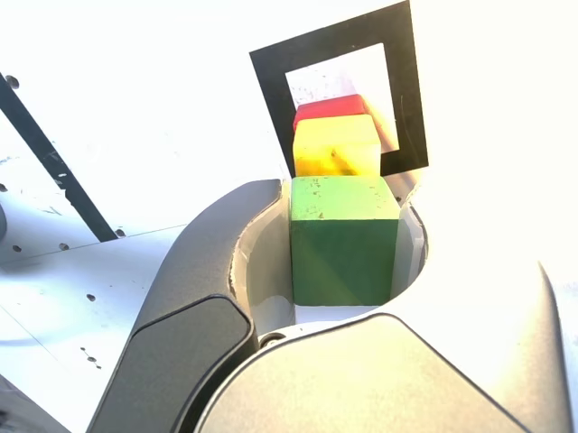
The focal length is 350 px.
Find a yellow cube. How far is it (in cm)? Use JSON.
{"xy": [336, 149], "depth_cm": 16.1}
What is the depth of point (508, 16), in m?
0.195
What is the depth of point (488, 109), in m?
0.223
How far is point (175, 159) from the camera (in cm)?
26.5
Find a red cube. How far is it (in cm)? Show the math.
Pixel: (327, 109)
Endpoints: (295, 118), (364, 102)
Size in pixels = sqrt((364 - 295)^2 + (118 - 102)^2) = 71 px
True size: about 4.4 cm
Depth = focal length * true size / size in pixels = 350 * 4.4 / 71 = 21.7 cm
